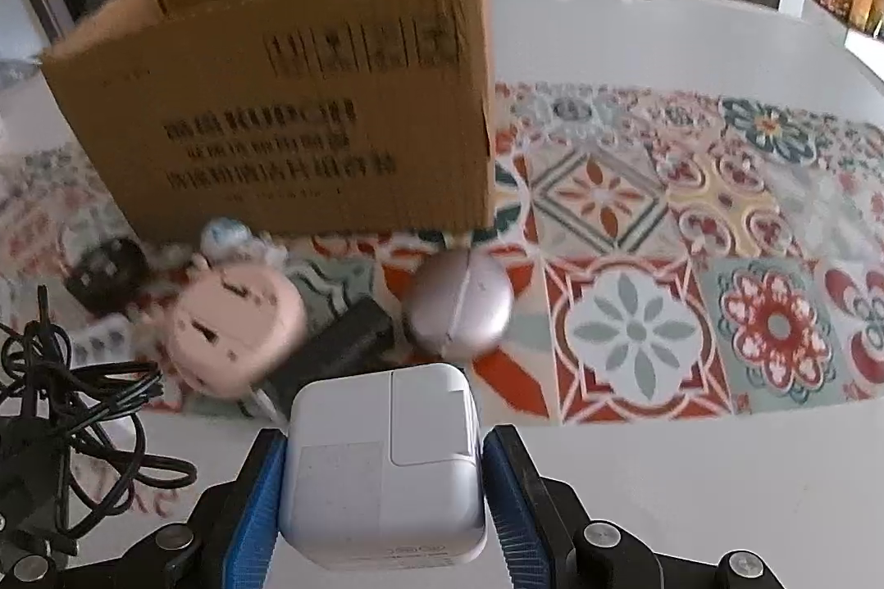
Please tell me the depth of the white charger block at pixel (x=384, y=454) as seen from the camera. 4.1 inches
check: width of the pink round case < 4.2 inches? True or false? true
How far off is the pink round case at pixel (x=238, y=320) from the cardboard box at pixel (x=293, y=84)? 4.3 inches
Compute the depth of the cardboard box in camera coordinates. 7.9 inches
